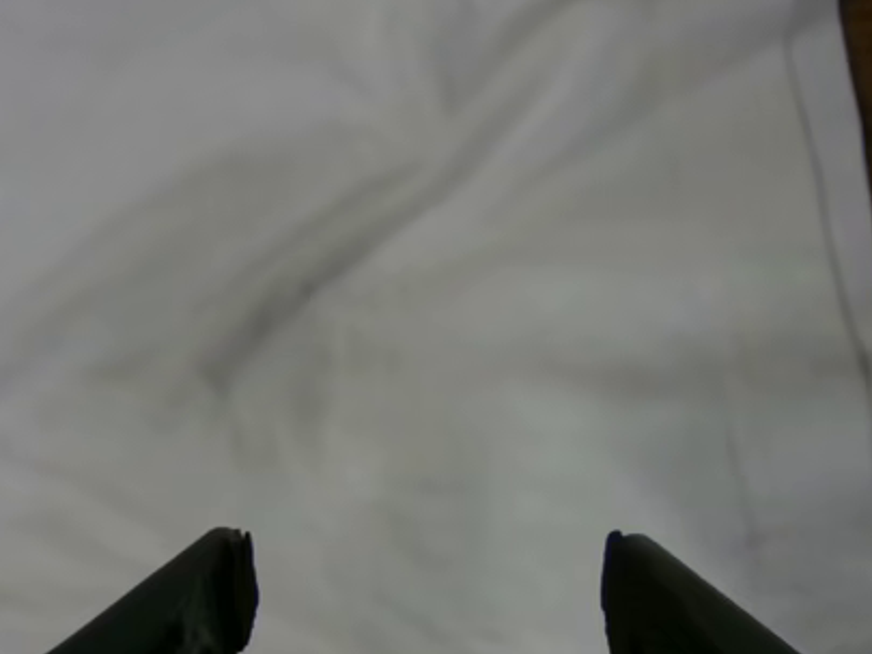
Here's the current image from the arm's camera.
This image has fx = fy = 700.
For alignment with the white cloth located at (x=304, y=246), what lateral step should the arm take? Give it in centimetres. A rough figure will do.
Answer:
It's 3 centimetres to the left.
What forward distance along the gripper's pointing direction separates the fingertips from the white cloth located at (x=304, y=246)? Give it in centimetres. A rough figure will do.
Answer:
9 centimetres in the pointing direction.
